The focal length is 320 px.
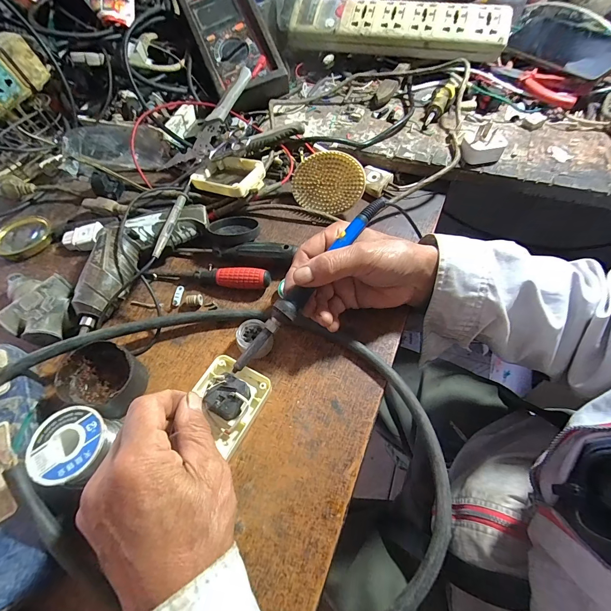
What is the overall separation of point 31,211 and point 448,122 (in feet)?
1.975

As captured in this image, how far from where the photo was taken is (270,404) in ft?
0.942

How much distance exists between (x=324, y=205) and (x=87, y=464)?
352 millimetres

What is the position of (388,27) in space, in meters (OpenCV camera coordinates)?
(0.132, -0.440, 0.501)

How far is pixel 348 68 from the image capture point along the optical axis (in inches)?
22.71

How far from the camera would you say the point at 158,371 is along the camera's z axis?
30.5cm

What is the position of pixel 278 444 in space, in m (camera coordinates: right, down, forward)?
(-0.023, 0.118, 0.269)

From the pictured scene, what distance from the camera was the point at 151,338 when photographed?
12.73 inches

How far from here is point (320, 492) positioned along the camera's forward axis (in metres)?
0.250

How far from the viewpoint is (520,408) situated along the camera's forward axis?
511mm

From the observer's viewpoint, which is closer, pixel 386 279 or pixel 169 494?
pixel 169 494

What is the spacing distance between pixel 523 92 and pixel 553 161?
15.6 cm

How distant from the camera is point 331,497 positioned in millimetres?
248

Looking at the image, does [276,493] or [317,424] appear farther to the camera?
[317,424]

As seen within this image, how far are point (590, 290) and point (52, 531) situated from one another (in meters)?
0.513

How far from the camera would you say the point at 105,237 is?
13.36 inches

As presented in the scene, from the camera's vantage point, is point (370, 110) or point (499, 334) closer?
point (499, 334)

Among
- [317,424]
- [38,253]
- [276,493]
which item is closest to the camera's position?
[276,493]

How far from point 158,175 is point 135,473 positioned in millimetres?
425

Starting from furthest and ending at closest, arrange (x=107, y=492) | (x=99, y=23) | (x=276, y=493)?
(x=99, y=23)
(x=276, y=493)
(x=107, y=492)

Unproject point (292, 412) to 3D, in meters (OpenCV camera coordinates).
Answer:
(-0.012, 0.096, 0.283)

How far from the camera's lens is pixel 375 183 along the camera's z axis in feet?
1.382

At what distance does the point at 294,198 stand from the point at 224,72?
0.253 metres
